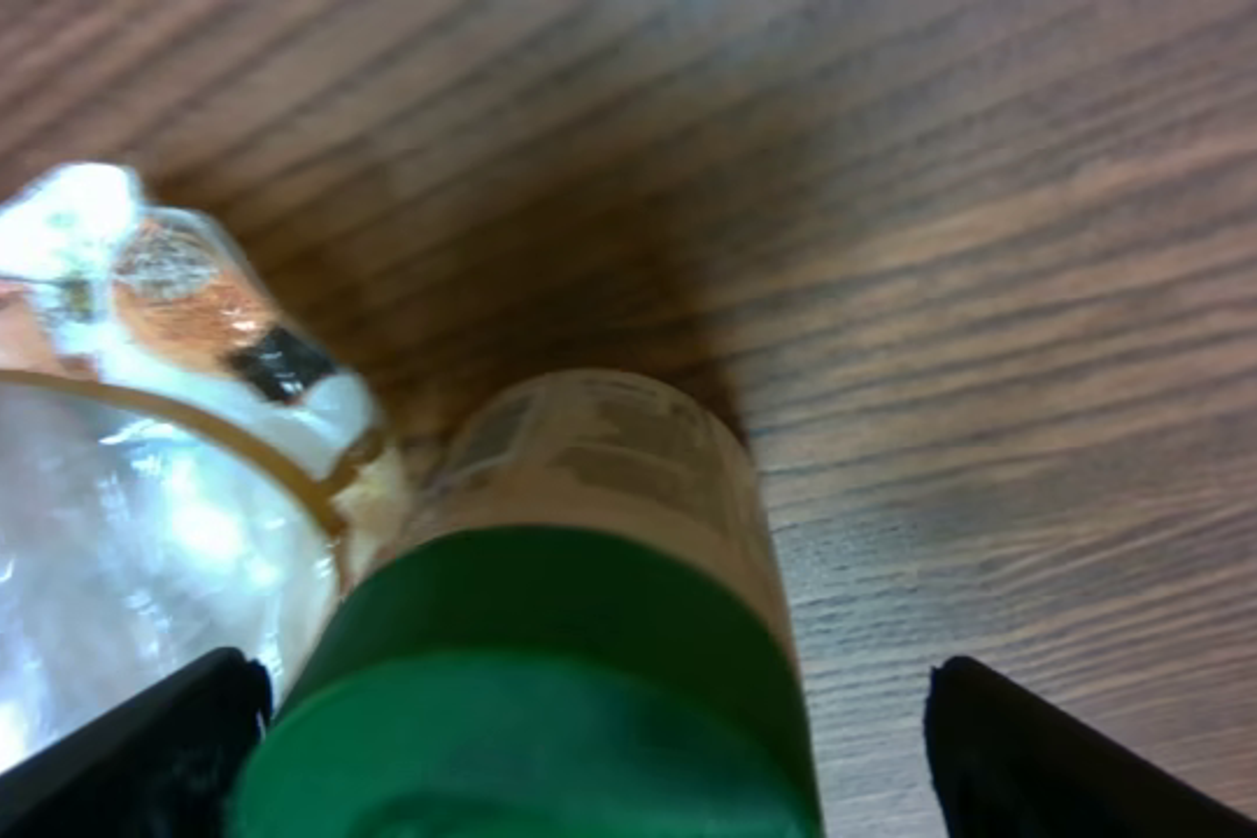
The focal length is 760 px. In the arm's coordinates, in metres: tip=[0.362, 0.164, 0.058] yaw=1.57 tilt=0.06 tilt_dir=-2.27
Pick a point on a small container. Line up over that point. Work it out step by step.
Small container: at (550, 687)
Spot straight below the gripper: (629, 467)
Gap right in the image ≈ -0.005 m
Gap up in the image ≈ 0.019 m (measured parallel to the ground, though from here the point appears below the landing spot)
Image right, in the arm's axes = (cos(yaw), sin(yaw)) = (cos(1.57), sin(1.57)) = (0.001, 1.000)
Image up, in the arm's axes = (-sin(yaw), cos(yaw)) = (-1.000, 0.001)
Move = gap right × image right + gap up × image up = -0.005 × (0.001, 1.000) + 0.019 × (-1.000, 0.001) = (-0.019, -0.005) m
New position = tip + move = (0.362, 0.164) + (-0.019, -0.005) = (0.343, 0.159) m
Distance to move = √((-0.019)² + (-0.005)²) = 0.01965 m
Lined up before the move (within 0.02 m)? 0.01965 < 0.02, so yes
